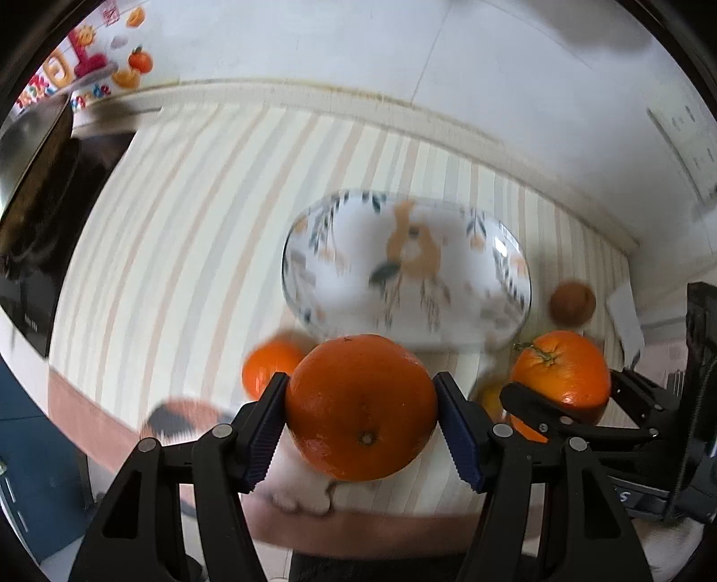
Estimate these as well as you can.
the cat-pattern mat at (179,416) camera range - 23 centimeters
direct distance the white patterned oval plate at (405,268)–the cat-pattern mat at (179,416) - 29 centimeters
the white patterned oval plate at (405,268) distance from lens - 29 centimeters
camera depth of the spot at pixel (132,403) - 22 centimeters
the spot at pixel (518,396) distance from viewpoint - 13 centimeters
